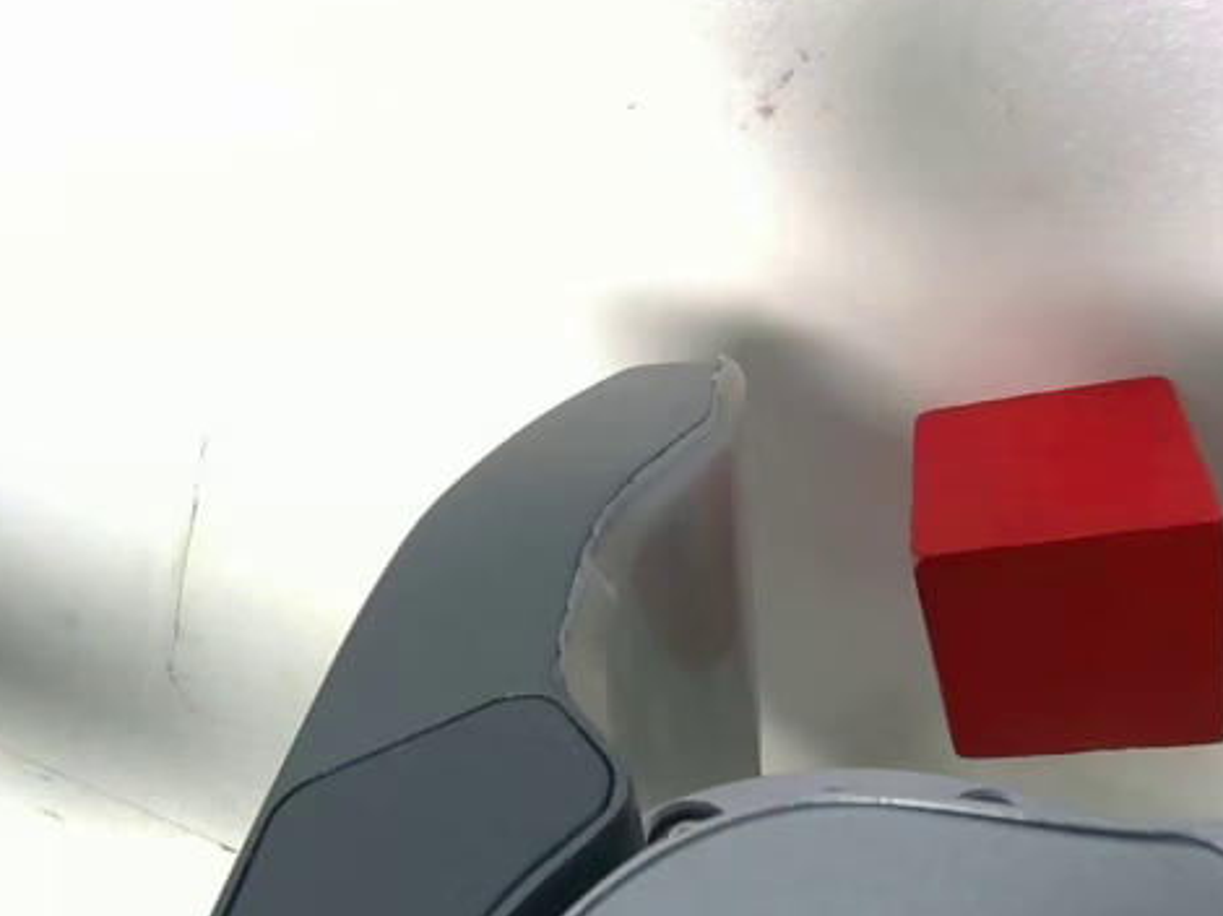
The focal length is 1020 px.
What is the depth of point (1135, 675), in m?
0.129
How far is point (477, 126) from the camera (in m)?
0.154
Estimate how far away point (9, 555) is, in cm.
22.5
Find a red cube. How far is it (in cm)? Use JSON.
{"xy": [1073, 565], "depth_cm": 12.4}
